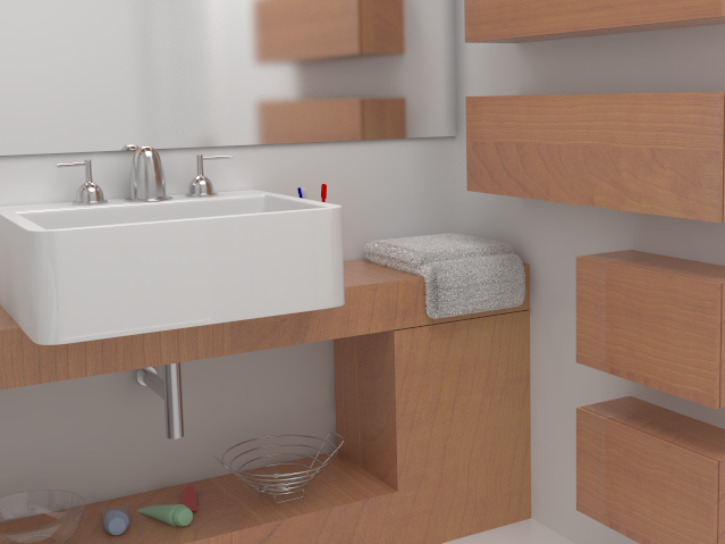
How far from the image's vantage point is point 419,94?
2.85 metres

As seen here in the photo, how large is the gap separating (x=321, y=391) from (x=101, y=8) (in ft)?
3.84

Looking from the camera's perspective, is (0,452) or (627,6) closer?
(627,6)

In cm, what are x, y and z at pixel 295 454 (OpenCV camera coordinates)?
(-17, 48, 268)

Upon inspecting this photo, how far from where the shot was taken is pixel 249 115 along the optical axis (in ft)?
8.60

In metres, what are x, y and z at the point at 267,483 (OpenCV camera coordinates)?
(-0.25, 0.55, 2.67)

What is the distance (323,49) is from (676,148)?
1.11 m

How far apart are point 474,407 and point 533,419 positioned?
0.63ft

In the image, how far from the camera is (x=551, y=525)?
8.89 feet

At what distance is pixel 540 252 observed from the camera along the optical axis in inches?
103

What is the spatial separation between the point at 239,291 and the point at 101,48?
2.49 feet

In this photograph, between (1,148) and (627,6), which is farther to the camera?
(1,148)

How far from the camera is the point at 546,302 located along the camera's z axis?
262 centimetres

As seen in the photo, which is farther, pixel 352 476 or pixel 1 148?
pixel 352 476

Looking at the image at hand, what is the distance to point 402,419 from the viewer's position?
255 cm

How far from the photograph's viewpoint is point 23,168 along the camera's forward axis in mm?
2395

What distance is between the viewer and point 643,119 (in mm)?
2000

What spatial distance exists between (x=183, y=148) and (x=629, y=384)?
4.08ft

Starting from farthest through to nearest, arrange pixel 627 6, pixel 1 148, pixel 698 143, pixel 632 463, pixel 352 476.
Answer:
pixel 352 476
pixel 1 148
pixel 632 463
pixel 627 6
pixel 698 143

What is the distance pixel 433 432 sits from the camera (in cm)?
260

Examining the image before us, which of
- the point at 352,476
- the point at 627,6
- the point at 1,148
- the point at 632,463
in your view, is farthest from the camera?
the point at 352,476

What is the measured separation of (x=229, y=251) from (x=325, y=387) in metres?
0.87

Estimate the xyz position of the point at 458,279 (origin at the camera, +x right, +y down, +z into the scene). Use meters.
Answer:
(0.24, 0.02, 2.53)
